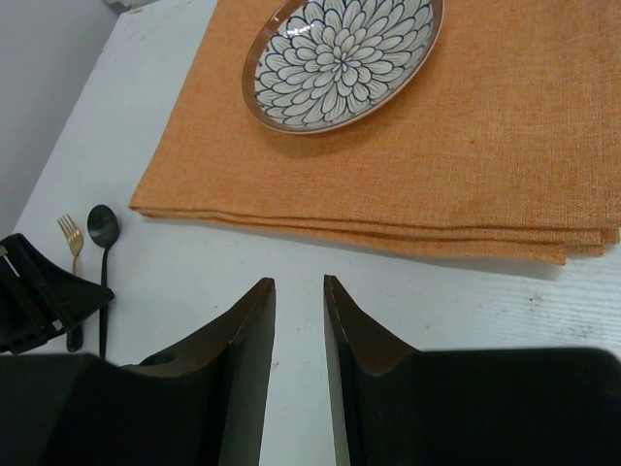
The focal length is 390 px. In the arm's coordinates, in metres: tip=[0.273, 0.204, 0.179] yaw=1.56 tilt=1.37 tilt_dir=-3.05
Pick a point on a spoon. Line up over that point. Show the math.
Spoon: at (102, 223)
Where the gripper would land: (399, 347)
Gap right in the picture ≈ -0.341 m
Gap up in the picture ≈ 0.174 m
Picture right, in the arm's axes = (cos(yaw), sin(yaw)) = (cos(1.56), sin(1.56)) = (0.011, 1.000)
Picture up, in the arm's axes = (-sin(yaw), cos(yaw)) = (-1.000, 0.011)
Move = gap right × picture right + gap up × picture up = -0.341 × (0.011, 1.000) + 0.174 × (-1.000, 0.011) = (-0.178, -0.339) m
New position = tip + move = (0.273, 0.204) + (-0.178, -0.339) = (0.095, -0.135) m
Length of the move = √((-0.178)² + (-0.339)²) = 0.383 m
Lined up before the move (within 0.02 m)? 0.383 ≥ 0.02, so no
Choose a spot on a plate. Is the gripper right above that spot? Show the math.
Plate: at (328, 60)
Where the gripper would land: (399, 347)
Gap right in the picture ≈ -0.036 m
Gap up in the picture ≈ 0.288 m
Picture right, in the arm's axes = (cos(yaw), sin(yaw)) = (cos(1.56), sin(1.56)) = (0.011, 1.000)
Picture up, in the arm's axes = (-sin(yaw), cos(yaw)) = (-1.000, 0.011)
Move = gap right × picture right + gap up × picture up = -0.036 × (0.011, 1.000) + 0.288 × (-1.000, 0.011) = (-0.288, -0.033) m
New position = tip + move = (0.273, 0.204) + (-0.288, -0.033) = (-0.015, 0.171) m
Length of the move = √((-0.288)² + (-0.033)²) = 0.290 m
Lined up (within 0.02 m)? 0.290 ≥ 0.02, so no
